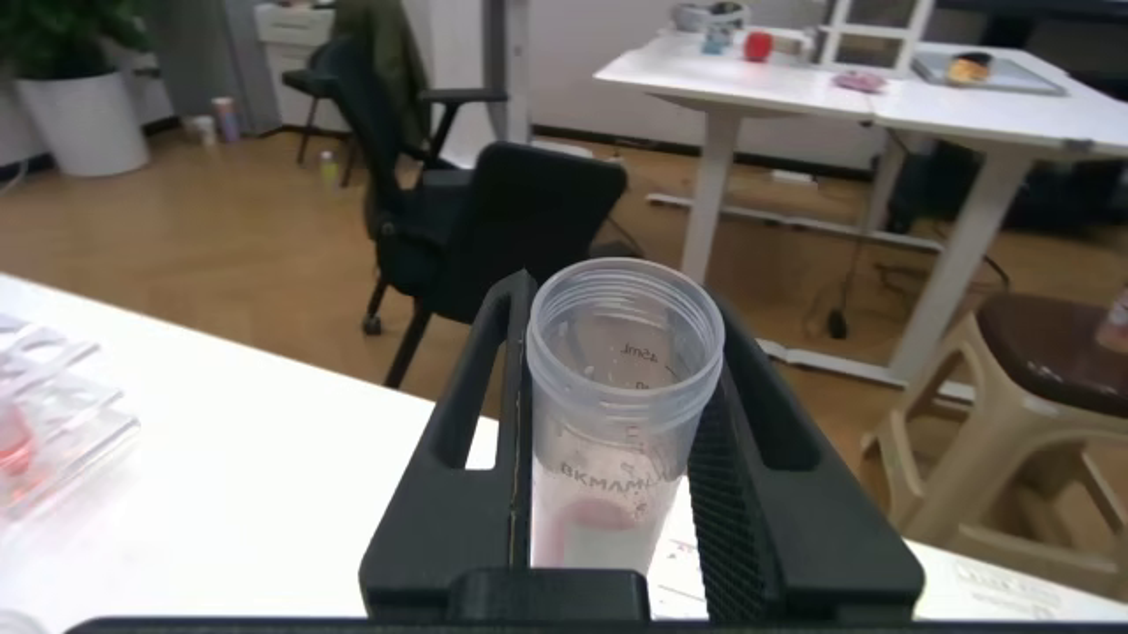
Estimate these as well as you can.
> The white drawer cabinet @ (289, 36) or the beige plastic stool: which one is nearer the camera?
the beige plastic stool
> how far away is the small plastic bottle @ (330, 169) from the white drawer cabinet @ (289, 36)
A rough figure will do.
about 1036 mm
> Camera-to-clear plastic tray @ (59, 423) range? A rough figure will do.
about 347 mm
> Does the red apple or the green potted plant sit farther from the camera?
the green potted plant
